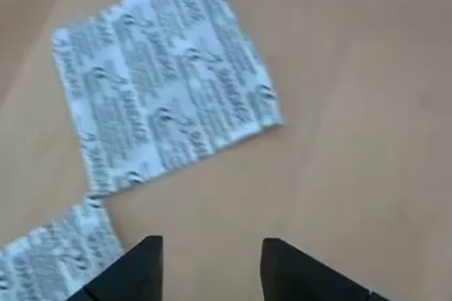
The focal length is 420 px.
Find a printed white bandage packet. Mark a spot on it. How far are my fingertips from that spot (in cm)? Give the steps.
Where the fingertips would meet: pixel (211, 254), depth ≈ 11.0 cm
Printed white bandage packet: pixel (170, 92), depth ≈ 18.2 cm
Ahead = object depth - fingertip depth = 18.2 - 11.0 = 7.2 cm
Right of the fingertips ≈ -1.1 cm
Down from the fingertips ≈ -5.7 cm
Straight-line distance = sqrt(ahead^2 + right^2 + down^2) = sqrt(7.2^2 + (-1.1)^2 + (-5.7)^2) = 9.2 cm
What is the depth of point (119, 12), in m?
0.20
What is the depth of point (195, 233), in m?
0.16
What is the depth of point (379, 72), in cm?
16.6
